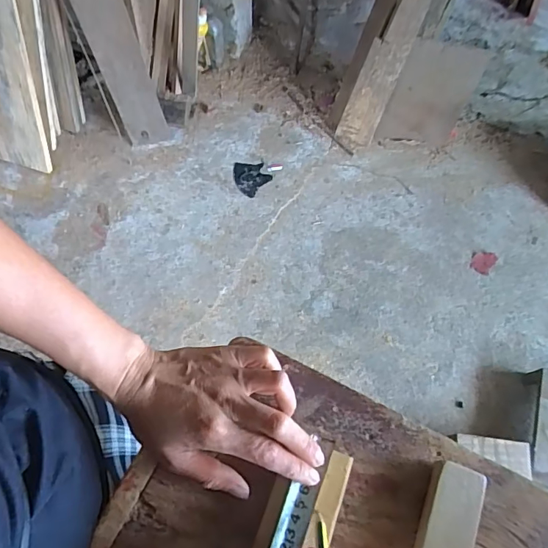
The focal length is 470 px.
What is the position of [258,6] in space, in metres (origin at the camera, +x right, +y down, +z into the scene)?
(-0.053, -0.895, 1.570)

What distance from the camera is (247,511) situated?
34.9 cm

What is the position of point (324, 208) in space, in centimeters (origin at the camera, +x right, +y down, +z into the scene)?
(15.2, -19.8, 141.6)

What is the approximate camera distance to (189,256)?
52.03 inches

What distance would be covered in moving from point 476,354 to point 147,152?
112.2 centimetres

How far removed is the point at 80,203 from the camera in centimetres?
136.1

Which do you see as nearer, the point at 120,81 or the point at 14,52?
the point at 14,52

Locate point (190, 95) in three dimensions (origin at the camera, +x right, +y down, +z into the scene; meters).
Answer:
(-0.266, -0.569, 1.499)

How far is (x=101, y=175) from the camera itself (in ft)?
4.513

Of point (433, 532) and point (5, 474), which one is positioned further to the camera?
point (433, 532)

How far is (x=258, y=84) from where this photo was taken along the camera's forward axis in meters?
1.566

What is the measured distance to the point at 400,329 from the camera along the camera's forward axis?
1301mm

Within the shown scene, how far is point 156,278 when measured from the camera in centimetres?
129.0

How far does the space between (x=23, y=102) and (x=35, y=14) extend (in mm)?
219

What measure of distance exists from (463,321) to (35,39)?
1.342 metres

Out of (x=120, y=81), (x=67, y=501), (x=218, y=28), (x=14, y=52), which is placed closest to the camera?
(x=67, y=501)

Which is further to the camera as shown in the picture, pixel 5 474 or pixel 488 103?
pixel 488 103

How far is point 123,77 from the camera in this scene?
4.267 feet

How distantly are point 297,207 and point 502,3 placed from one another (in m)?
0.789

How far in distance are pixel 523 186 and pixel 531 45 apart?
0.416m

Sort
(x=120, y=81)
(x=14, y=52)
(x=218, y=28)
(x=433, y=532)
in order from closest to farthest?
(x=433, y=532)
(x=14, y=52)
(x=120, y=81)
(x=218, y=28)

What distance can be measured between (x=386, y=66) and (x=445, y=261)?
57.6cm

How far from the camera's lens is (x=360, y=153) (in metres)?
1.505
